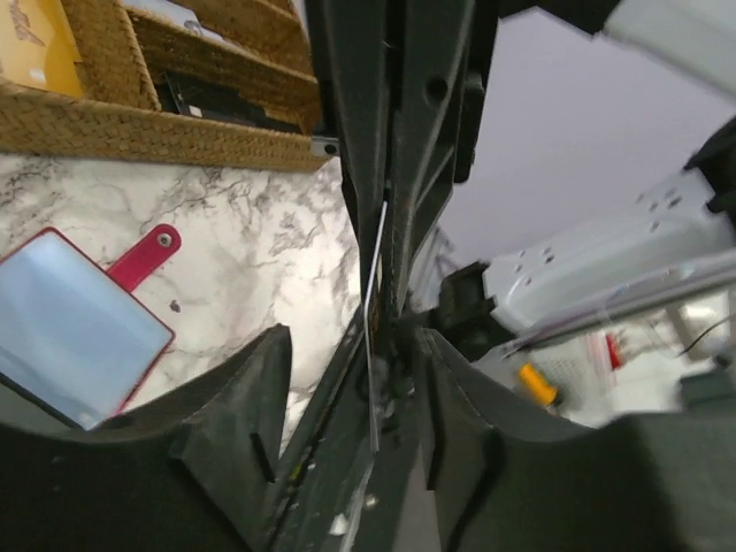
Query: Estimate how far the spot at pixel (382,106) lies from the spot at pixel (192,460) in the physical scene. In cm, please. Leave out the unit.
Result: 13.0
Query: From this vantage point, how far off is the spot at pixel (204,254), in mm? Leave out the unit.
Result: 367
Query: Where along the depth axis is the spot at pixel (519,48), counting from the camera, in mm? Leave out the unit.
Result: 598
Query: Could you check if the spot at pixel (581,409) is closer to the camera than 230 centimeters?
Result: Yes.
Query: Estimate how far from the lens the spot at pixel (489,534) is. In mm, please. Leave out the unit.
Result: 65
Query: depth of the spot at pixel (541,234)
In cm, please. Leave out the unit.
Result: 73.3
